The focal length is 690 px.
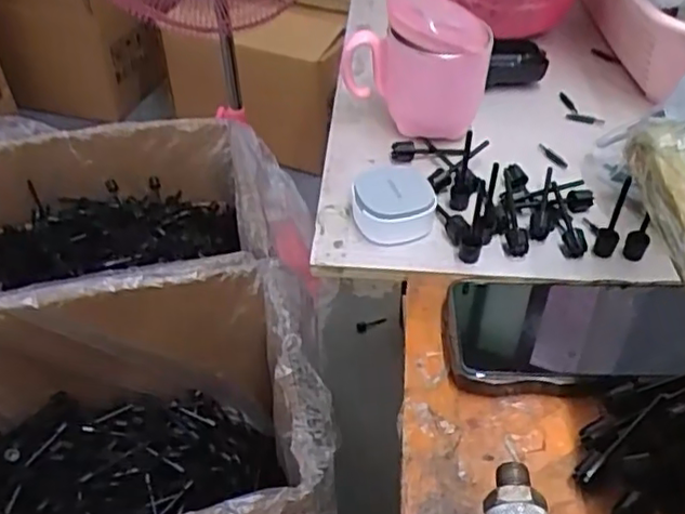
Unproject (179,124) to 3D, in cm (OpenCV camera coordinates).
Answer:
(-24.1, -19.6, 105.3)

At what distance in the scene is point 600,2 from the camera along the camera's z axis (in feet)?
2.052

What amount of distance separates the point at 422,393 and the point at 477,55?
0.253 meters

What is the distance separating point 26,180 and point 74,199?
0.234 feet

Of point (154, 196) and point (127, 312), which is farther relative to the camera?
point (154, 196)

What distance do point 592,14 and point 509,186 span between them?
25.5 cm

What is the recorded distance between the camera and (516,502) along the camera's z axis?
0.253 m

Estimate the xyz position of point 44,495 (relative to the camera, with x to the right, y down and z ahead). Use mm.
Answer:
(-340, 274, 822)

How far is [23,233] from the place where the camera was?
1.095 meters

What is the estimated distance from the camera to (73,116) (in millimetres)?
1913

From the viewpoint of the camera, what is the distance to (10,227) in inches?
43.17

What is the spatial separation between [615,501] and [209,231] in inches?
32.14

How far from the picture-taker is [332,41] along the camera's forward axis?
57.58 inches

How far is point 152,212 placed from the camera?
3.432 feet

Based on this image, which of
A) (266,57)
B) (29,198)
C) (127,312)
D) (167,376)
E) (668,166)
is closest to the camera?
(668,166)

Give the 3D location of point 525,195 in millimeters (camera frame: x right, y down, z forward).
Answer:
(133, -45, 490)

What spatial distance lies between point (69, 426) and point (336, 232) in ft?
1.818

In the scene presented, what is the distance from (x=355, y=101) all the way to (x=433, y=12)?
0.106 m

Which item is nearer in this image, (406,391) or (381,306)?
(406,391)

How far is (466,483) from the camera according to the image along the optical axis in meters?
0.338

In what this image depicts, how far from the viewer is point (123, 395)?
91.7 cm

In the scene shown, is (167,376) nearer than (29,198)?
Yes

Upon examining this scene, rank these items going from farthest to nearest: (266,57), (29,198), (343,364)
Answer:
(266,57) → (343,364) → (29,198)
